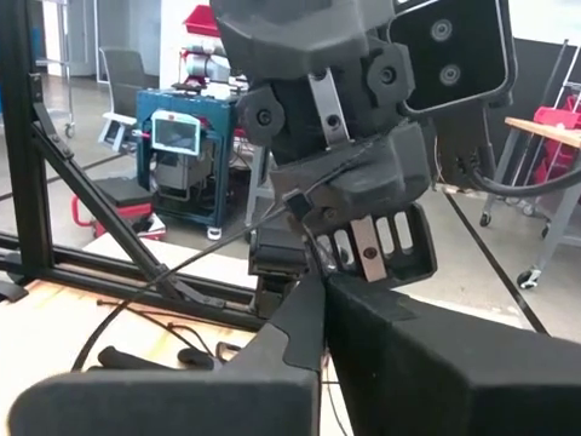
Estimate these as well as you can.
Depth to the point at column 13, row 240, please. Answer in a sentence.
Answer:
In this image, the depth of the point at column 13, row 240 is roughly 63.9 centimeters.
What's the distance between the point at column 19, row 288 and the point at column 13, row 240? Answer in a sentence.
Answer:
The Euclidean distance from the point at column 19, row 288 to the point at column 13, row 240 measures 13.3 centimeters.
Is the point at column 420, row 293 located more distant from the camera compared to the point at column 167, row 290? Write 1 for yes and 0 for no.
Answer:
1
